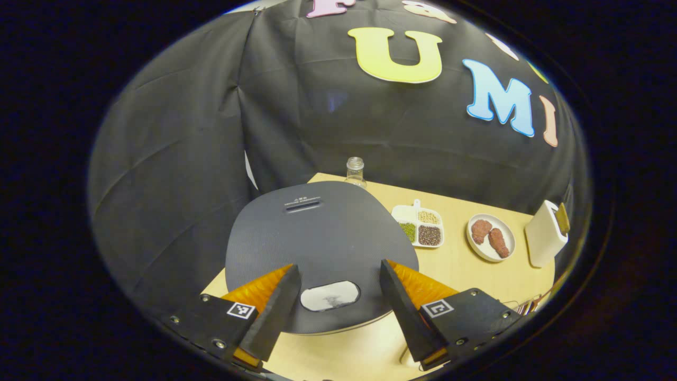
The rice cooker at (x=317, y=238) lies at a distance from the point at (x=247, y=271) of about 10 centimeters.
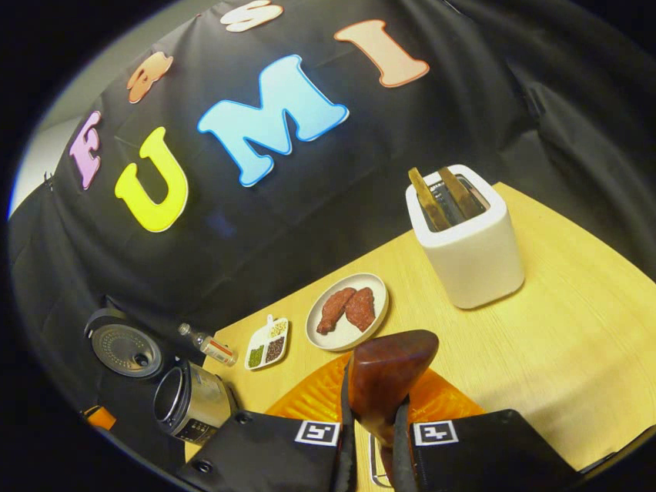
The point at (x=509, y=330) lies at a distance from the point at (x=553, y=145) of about 65 centimeters.
